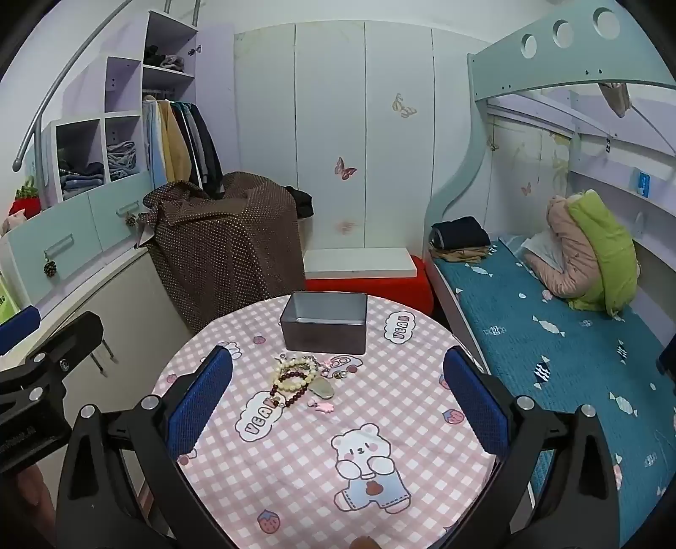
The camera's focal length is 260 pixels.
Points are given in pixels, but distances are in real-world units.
How far is pixel (541, 326) to pixel (325, 264)? 1.142 meters.
What's the depth to pixel (175, 312)? 1.014 meters.
From the viewpoint of this shot, is pixel (325, 264) under 0.8 meters away? (yes/no) No.
Which lies at a shorter distance from the camera: pixel (527, 103) or pixel (541, 326)? Pixel (541, 326).
Find the real distance, not the image one, between pixel (373, 210) and pixel (394, 95). 0.709 meters.
Order pixel (373, 210) and pixel (394, 95) by distance to the camera: which is closest? Pixel (394, 95).
